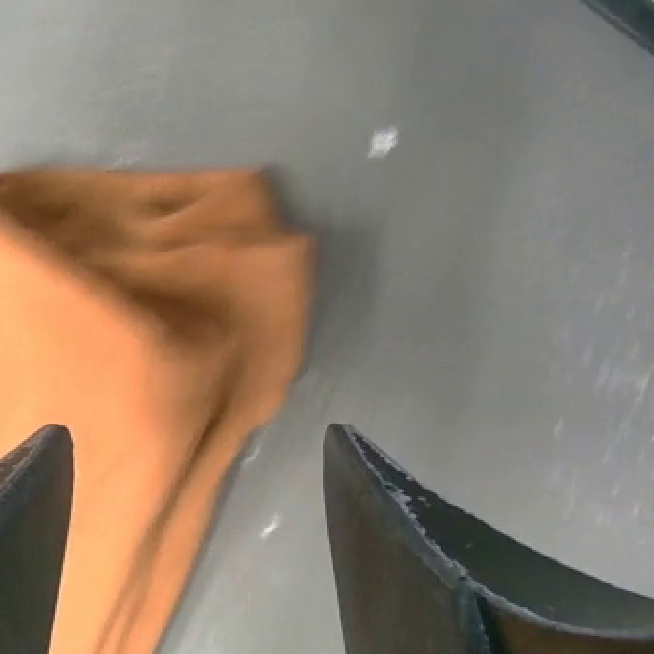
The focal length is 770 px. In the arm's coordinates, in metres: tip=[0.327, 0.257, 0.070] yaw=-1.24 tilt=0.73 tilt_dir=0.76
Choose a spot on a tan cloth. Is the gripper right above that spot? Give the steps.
Tan cloth: pixel (130, 306)
Where the gripper would land: (269, 378)
Error right in the picture ≈ -0.027 m
Error up in the picture ≈ 0.021 m
Picture right, in the arm's axes = (cos(yaw), sin(yaw)) = (cos(-1.24), sin(-1.24)) = (0.325, -0.946)
Picture up, in the arm's axes = (-sin(yaw), cos(yaw)) = (0.946, 0.325)
Move = error right × picture right + error up × picture up = -0.027 × (0.325, -0.946) + 0.021 × (0.946, 0.325) = (0.011, 0.032) m
Target = tip + move = (0.327, 0.257) + (0.011, 0.032) = (0.338, 0.289) m
Length of the move = √(0.011² + 0.032²) = 0.034 m
Lined up (within 0.02 m)? 0.034 ≥ 0.02, so no
